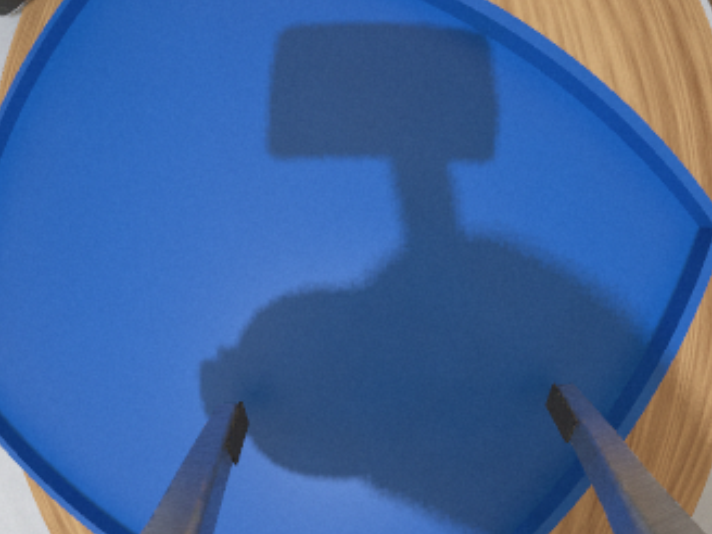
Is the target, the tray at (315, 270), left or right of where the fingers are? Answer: Left.
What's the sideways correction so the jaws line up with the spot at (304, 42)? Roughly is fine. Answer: 25 mm to the left.
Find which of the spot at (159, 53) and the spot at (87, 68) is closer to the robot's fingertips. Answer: The spot at (159, 53).
